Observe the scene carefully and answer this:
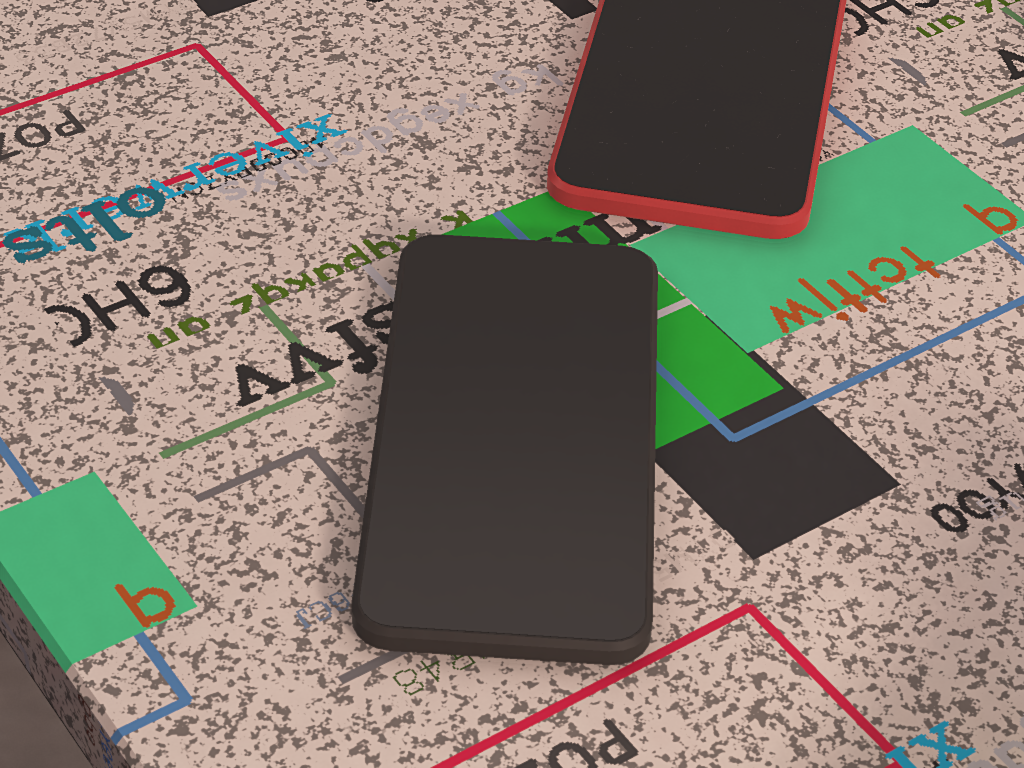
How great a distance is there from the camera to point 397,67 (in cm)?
72.5

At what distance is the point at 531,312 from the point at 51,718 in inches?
35.02

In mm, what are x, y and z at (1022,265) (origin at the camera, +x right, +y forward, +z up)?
(145, 666, 34)

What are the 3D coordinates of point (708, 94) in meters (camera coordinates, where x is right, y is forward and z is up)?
(0.059, 0.707, 0.087)

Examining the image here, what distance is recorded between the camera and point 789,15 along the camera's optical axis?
0.74m

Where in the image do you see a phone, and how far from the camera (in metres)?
(514,454), 0.591 metres

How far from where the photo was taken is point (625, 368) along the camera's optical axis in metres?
0.62

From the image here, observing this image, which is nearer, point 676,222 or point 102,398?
point 102,398

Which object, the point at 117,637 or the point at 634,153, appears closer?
the point at 117,637

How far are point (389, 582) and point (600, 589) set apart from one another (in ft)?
0.17

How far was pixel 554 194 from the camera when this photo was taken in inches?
26.64

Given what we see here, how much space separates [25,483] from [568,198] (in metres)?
0.18

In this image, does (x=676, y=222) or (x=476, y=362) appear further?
(x=676, y=222)

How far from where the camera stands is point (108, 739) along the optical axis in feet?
1.76

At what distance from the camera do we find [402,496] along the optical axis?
57.9 cm

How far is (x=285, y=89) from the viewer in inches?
28.15

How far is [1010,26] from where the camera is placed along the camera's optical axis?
0.75 m

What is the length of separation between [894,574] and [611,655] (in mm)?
78
